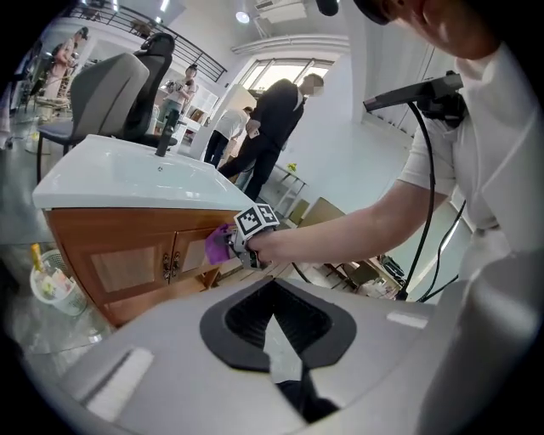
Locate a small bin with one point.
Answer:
(51, 285)

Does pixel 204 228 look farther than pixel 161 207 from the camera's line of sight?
Yes

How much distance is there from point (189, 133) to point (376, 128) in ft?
19.86

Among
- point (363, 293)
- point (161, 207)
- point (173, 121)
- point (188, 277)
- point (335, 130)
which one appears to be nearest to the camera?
point (161, 207)

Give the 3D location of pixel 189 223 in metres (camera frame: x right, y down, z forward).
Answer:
(-0.240, 0.023, 0.338)

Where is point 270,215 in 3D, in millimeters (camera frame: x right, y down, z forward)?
(-3, -2, 328)

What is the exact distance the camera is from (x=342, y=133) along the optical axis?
226.0cm

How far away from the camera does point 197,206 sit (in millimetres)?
325

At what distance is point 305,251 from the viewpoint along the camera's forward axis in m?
0.27

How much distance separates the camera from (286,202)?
102.81 inches

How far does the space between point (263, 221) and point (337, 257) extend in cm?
18.0

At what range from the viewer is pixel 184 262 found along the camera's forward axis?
408 millimetres

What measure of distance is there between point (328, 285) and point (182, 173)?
240.1 centimetres

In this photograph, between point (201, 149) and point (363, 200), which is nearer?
point (363, 200)

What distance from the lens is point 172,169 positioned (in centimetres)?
44.7

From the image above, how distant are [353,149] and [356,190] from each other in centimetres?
85.5

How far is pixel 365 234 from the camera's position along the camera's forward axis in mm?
220

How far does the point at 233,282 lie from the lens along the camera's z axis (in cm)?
96.8
